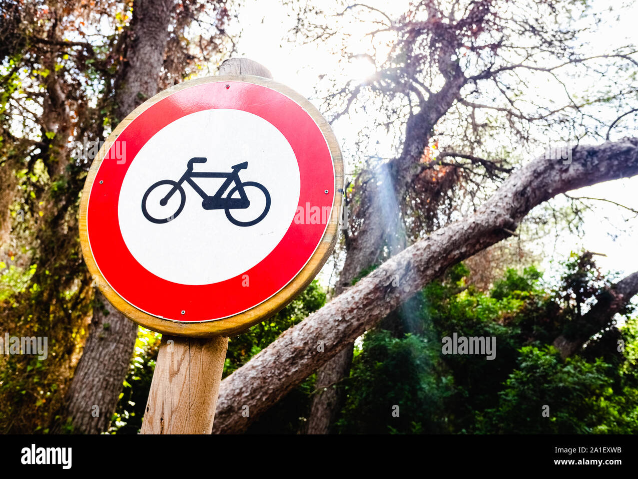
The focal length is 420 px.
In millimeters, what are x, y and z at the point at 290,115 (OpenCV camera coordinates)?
(-81, -354, 1214)

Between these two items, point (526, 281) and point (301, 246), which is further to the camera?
point (526, 281)

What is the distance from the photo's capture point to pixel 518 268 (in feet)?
46.9

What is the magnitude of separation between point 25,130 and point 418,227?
21.9ft

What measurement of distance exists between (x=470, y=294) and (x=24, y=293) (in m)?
8.45

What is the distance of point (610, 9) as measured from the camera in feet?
19.1

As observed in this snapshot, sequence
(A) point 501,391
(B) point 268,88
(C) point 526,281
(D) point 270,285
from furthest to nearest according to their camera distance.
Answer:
(C) point 526,281 → (A) point 501,391 → (B) point 268,88 → (D) point 270,285

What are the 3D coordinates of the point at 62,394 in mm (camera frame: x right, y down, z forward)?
(-2529, 1522, 4193)

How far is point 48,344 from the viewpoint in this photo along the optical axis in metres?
4.27

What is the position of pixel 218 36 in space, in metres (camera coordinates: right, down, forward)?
(-1.42, -2.87, 6.01)

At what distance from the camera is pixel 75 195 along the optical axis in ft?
15.0

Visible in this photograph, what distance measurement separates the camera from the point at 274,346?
13.9 ft

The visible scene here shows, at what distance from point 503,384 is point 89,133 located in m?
6.40

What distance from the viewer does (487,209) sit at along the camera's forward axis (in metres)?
5.04

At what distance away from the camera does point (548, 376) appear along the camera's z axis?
18.4 feet

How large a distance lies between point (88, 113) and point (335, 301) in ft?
11.8

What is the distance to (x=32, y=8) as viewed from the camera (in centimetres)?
552

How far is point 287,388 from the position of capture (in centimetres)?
413

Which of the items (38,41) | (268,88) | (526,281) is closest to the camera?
(268,88)

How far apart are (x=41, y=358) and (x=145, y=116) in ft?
13.0

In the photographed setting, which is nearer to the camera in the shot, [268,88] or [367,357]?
[268,88]

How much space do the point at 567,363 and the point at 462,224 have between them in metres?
3.11

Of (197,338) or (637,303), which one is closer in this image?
(197,338)
